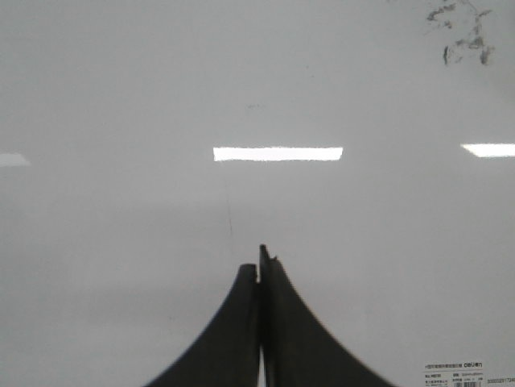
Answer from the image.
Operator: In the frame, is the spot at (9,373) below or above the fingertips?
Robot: below
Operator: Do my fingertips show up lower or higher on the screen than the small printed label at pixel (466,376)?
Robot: higher
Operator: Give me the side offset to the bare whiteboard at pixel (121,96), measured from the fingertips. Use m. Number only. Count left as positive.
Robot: 0.111
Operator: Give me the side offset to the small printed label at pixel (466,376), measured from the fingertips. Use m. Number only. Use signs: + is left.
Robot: -0.181
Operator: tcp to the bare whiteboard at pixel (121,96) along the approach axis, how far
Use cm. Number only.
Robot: 22.4
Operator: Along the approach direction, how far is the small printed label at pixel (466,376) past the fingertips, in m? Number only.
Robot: 0.172
